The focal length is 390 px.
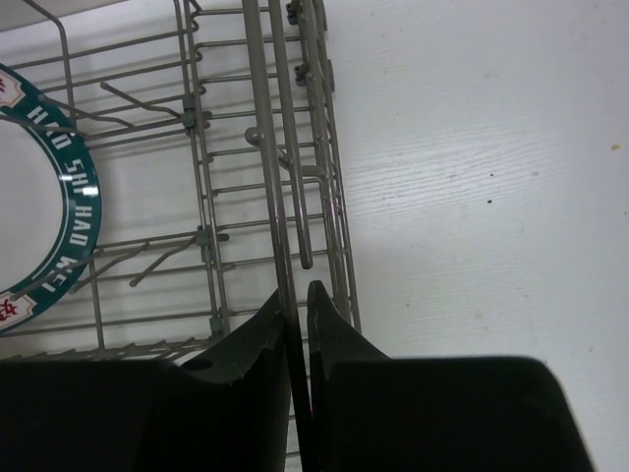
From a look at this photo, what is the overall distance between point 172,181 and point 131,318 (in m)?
0.13

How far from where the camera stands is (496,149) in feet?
1.05

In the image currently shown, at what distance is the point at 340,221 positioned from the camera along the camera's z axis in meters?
0.34

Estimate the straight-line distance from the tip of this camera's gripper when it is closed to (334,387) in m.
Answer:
0.11

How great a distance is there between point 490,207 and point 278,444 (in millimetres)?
280

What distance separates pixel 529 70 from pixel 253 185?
0.819 ft

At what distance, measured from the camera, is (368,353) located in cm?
8.0

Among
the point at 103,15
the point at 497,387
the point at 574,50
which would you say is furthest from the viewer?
the point at 103,15

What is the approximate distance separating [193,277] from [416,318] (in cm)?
20.2

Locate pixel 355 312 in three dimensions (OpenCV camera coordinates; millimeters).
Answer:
(33, 63, 335)

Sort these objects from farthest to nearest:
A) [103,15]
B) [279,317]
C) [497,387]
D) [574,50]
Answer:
[103,15], [574,50], [279,317], [497,387]

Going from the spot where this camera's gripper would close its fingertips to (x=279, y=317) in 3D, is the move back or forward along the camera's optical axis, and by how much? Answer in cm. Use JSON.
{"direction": "back", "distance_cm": 3.5}

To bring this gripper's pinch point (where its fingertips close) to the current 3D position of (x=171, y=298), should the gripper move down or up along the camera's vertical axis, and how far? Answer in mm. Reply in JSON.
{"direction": "down", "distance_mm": 36}

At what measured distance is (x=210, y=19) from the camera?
1.120 feet

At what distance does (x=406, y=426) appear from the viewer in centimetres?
3.1

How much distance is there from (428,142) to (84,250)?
0.983 ft

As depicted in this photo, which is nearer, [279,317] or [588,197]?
[279,317]

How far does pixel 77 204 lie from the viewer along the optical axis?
0.32m

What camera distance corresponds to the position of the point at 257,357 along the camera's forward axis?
7.8 centimetres

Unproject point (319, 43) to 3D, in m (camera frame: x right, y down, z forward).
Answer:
(0.003, -0.164, 0.326)

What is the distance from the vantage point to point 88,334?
1.215 ft

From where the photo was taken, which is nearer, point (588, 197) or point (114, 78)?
point (588, 197)

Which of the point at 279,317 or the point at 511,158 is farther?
the point at 511,158

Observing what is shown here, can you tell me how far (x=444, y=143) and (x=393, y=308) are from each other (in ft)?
0.48

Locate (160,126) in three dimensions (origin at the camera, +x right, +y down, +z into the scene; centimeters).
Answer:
(-14.1, -10.2, 35.0)

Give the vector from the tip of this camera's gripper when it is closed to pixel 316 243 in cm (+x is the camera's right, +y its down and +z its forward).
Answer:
(0.6, -1.5, 19.1)

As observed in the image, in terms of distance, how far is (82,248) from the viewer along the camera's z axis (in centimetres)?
31.4
